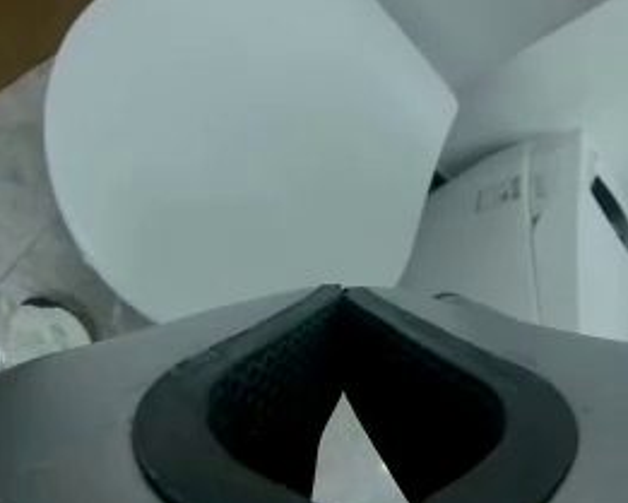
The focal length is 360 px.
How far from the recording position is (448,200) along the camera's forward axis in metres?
0.820

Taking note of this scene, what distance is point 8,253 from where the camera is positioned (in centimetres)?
47.0

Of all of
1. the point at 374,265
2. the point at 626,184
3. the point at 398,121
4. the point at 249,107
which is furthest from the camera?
the point at 626,184

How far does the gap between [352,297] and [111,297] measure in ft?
1.810

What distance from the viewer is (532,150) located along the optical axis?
697 millimetres

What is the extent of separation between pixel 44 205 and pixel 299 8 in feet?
1.590

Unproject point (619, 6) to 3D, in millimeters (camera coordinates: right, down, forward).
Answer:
(594, -410, 449)

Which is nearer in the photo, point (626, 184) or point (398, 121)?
point (398, 121)

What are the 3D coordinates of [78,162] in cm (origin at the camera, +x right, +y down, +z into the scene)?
(-14.9, -4.6, 20.6)

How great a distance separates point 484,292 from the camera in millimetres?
641

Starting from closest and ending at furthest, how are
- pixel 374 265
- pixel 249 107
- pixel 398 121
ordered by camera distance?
1. pixel 249 107
2. pixel 374 265
3. pixel 398 121

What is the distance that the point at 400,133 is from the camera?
14.99 inches

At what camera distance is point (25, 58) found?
1.451 ft

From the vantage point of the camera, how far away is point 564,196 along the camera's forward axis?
1.897 ft

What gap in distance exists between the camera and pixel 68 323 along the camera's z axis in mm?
502

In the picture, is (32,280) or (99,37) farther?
(32,280)

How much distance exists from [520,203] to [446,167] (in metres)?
0.360

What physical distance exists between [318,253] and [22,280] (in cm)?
46.1

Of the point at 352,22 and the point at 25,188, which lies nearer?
the point at 352,22

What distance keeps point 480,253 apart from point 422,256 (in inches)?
6.18

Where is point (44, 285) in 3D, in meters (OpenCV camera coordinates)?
(-0.392, 0.075, 0.499)

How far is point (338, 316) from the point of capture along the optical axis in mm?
115

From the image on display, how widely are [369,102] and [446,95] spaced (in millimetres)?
158
